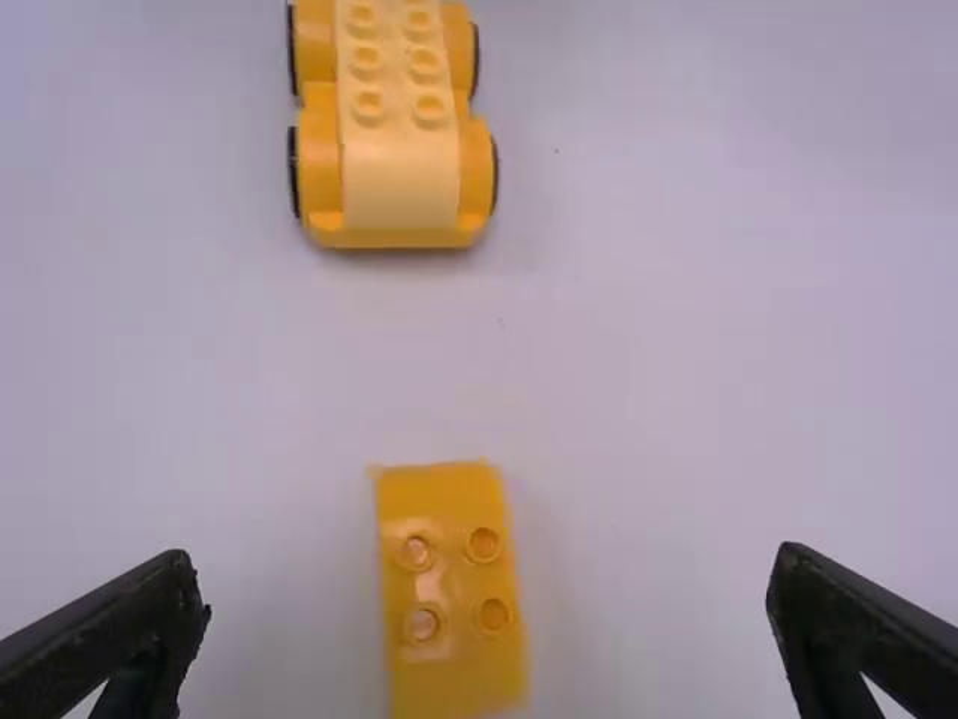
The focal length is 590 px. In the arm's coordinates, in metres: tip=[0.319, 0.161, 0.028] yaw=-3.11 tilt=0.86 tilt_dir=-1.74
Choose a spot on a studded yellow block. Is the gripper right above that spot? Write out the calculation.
Studded yellow block: at (452, 593)
Going straight down, the gripper lands at: (446, 587)
Error right in the image ≈ 0.002 m
Error up in the image ≈ -0.002 m
Image right, in the arm's axes = (cos(yaw), sin(yaw)) = (cos(-3.11), sin(-3.11)) = (-1.000, -0.032)
Image up, in the arm's axes = (-sin(yaw), cos(yaw)) = (0.032, -1.000)
Move = error right × image right + error up × image up = 0.002 × (-1.000, -0.032) + (-0.002) × (0.032, -1.000) = (-0.002, 0.002) m
Goal = tip + move = (0.319, 0.161) + (-0.002, 0.002) = (0.317, 0.163) m
Length of the move = √((-0.002)² + 0.002²) = 0.003 m
Lined up (within 0.02 m)? 0.003 < 0.02, so yes
